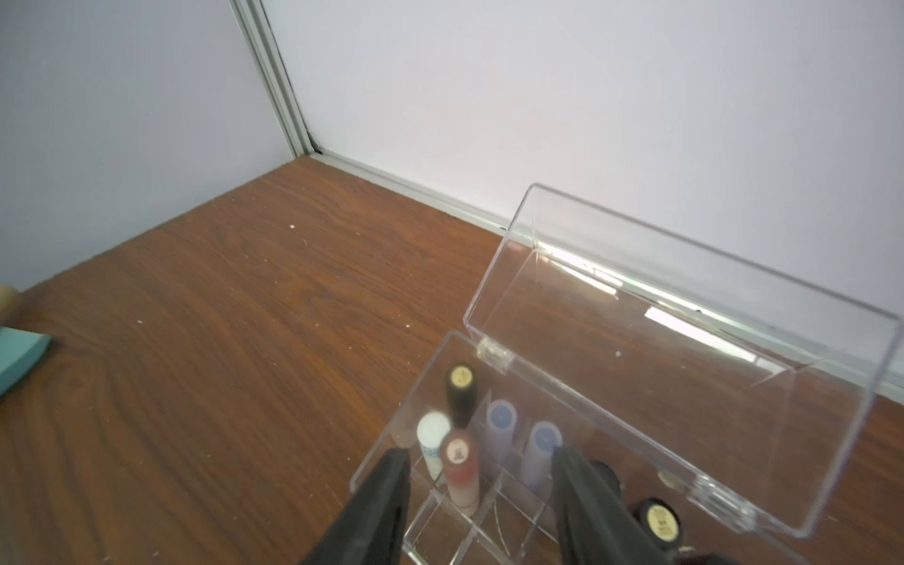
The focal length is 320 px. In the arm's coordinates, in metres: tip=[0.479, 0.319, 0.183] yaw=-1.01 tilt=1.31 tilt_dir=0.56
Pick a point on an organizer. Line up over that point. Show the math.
Organizer: at (704, 369)
Going straight down, the gripper lands: below the image
Gap right in the image ≈ 0.221 m
Gap up in the image ≈ 0.136 m
Image right, in the arm's axes = (cos(yaw), sin(yaw)) = (cos(-1.01), sin(-1.01)) = (0.532, -0.847)
Image up, in the arm's axes = (-sin(yaw), cos(yaw)) = (0.847, 0.532)
Move = gap right · image right + gap up · image up = 0.221 · (0.532, -0.847) + 0.136 · (0.847, 0.532) = (0.233, -0.115) m
Goal = tip + move = (0.479, 0.319) + (0.233, -0.115) = (0.712, 0.204) m
Length of the move = √(0.233² + (-0.115)²) = 0.260 m
Lined up before moving (within 0.02 m)? 0.260 ≥ 0.02, so no
